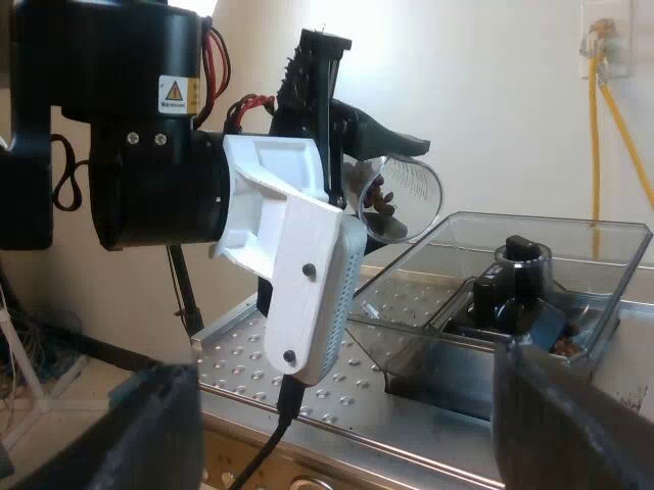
**Question:** From where this photo was taken, how far away is the spot at column 227, row 151? [millimetres] No need to be exact. Use a full sentence.
**Answer:** The range from the camera to the spot at column 227, row 151 is 299 mm.

**Question:** Taking 170 mm as the threshold, is the bean hopper at column 612, row 240 beyond it from the camera?
**Answer:** yes

**Question:** closer one? the spot at column 365, row 348 / the spot at column 48, row 67
Use a full sentence.
**Answer:** Between the spot at column 365, row 348 and the spot at column 48, row 67, the one more in the foreground is the spot at column 48, row 67.

**Question:** How far away from the viewer does the spot at column 184, row 198 sit? [millimetres] No need to be exact. Use a full sentence.
**Answer:** The distance from the camera to the spot at column 184, row 198 is 300 mm.

**Question:** Give the depth of the spot at column 259, row 181 relative to the camera. [millimetres] No need to be exact. Use a full sentence.
**Answer:** The spot at column 259, row 181 sits 281 mm from the camera.

**Question:** What depth would a depth sensor at the camera report for the spot at column 593, row 448? [millimetres] No need to be exact. Use a full sentence.
**Answer:** The distance from the camera to the spot at column 593, row 448 is 81 mm.

**Question:** Looking at this photo, what's the depth of the spot at column 292, row 66? [millimetres] No need to be exact. Use a full sentence.
**Answer:** In this image, the depth of the spot at column 292, row 66 is roughly 333 mm.

**Question:** What's the 3D distance the spot at column 292, row 66 to the bean hopper at column 612, row 240? [millimetres] No need to be exact. Use a full sentence.
**Answer:** The vector from the spot at column 292, row 66 to the bean hopper at column 612, row 240 has a length of 242 mm.

